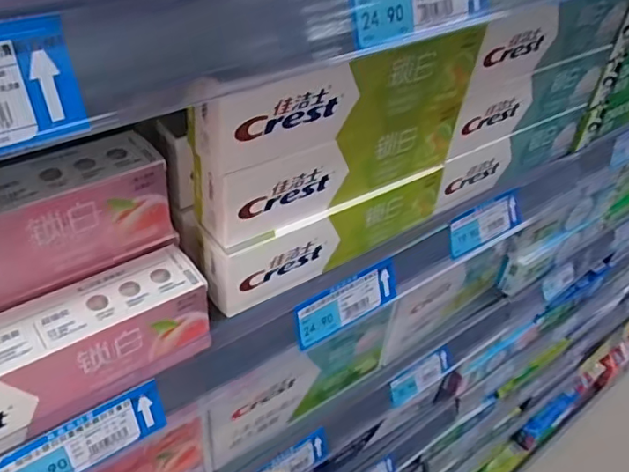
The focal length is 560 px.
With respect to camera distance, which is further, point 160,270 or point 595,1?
point 595,1

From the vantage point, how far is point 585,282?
1054 mm

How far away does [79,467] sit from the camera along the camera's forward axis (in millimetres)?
324

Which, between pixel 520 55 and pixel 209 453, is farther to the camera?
pixel 209 453

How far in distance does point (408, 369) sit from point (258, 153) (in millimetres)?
414

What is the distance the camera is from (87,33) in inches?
8.43

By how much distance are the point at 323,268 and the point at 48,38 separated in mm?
267

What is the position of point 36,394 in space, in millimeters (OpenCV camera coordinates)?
(-147, 83, 287)

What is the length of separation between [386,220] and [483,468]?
1.270 metres

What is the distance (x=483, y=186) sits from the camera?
513 mm

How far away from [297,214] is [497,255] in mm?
434

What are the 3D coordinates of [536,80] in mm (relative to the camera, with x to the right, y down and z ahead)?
(181, -127, 477)

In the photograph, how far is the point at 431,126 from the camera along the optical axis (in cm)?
41.2

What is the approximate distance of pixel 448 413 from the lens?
895 mm

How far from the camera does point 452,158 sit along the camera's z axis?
0.459m

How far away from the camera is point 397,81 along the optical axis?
358mm

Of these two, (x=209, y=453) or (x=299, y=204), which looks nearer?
(x=299, y=204)

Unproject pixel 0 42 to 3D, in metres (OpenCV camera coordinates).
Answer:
(-0.101, -0.062, 0.176)

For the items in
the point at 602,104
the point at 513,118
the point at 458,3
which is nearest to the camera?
the point at 458,3

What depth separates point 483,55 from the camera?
1.332 ft

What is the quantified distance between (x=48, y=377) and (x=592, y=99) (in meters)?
0.537

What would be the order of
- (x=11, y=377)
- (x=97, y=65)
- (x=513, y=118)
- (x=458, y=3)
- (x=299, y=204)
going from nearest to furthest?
(x=97, y=65) → (x=11, y=377) → (x=458, y=3) → (x=299, y=204) → (x=513, y=118)

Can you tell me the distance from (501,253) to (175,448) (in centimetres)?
47.3
